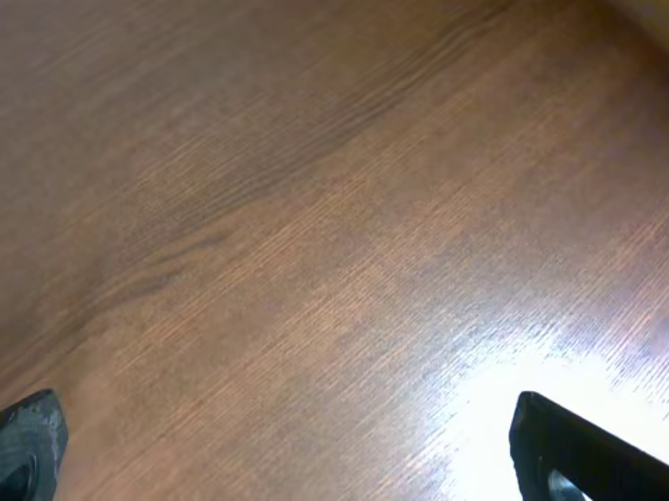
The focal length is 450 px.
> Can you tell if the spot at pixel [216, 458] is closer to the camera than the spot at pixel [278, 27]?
yes
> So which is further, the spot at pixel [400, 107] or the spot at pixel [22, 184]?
the spot at pixel [400, 107]
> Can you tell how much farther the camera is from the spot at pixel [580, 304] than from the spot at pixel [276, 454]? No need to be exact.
59 mm
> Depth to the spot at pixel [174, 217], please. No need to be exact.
296 mm
